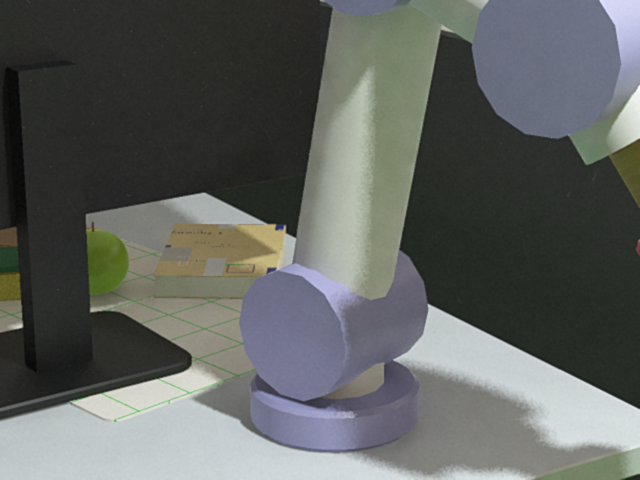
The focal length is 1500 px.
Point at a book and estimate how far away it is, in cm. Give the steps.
Location: (218, 259)
Edges: (159, 261), (282, 261)
Size in the image = 282 - 159 = 123 px
True size ≈ 13.0 cm
Depth = focal length × true size / size in the image = 1500 × 13.0 / 123 = 158.5 cm
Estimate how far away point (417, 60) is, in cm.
111.7
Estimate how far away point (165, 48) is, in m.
1.36
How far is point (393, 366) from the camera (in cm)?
128.4
